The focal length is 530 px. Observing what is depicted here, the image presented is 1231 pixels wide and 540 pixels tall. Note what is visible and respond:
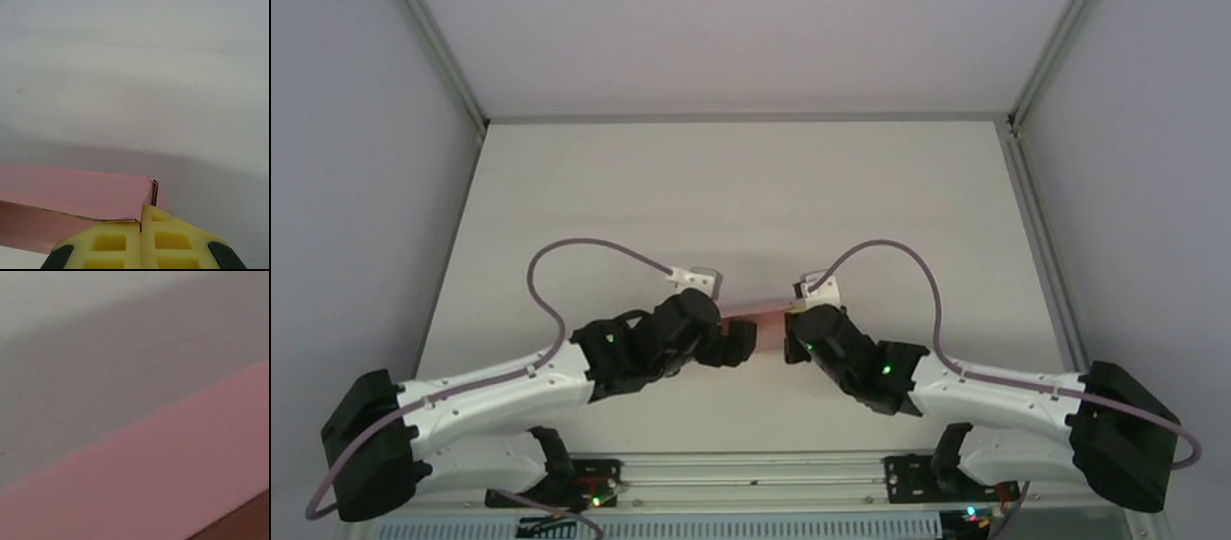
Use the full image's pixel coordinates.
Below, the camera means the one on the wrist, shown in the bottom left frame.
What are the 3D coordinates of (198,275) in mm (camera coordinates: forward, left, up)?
(249, -31, 63)

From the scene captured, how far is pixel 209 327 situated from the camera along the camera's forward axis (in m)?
0.244

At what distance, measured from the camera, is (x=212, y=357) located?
0.791 feet

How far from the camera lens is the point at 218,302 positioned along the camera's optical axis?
0.248 m

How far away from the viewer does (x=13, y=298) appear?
0.232 m

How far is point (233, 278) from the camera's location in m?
0.252

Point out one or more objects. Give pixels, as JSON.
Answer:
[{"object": "paper box", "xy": [264, 460]}]

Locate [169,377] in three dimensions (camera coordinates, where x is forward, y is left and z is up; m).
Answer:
(0.236, -0.016, 0.013)

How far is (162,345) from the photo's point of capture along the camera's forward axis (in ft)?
0.782

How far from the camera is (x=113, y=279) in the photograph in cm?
24.1

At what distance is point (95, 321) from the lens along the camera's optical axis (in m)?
0.236

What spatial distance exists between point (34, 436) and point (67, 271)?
2.98 inches
